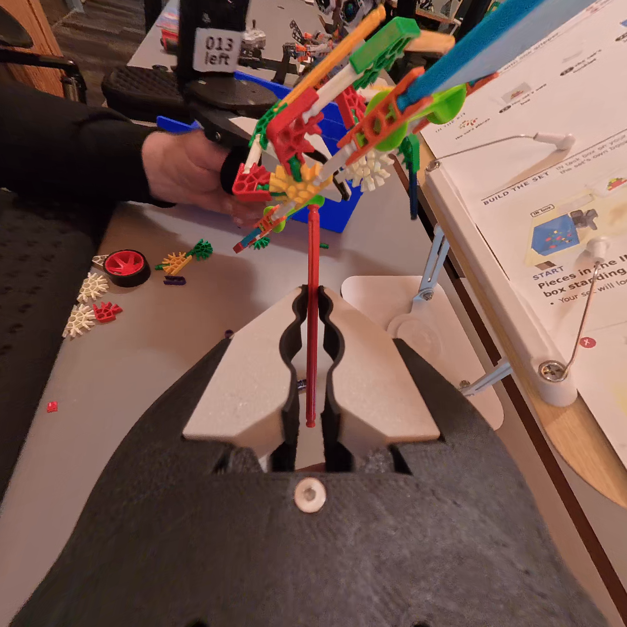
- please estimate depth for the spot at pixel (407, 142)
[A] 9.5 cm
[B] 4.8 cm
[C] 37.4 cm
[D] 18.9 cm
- [D]
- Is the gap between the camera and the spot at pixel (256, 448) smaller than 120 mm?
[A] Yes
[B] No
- [A]
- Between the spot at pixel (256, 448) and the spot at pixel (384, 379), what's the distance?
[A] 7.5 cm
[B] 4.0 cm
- [B]
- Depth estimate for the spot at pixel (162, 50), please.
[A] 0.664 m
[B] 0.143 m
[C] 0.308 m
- [A]
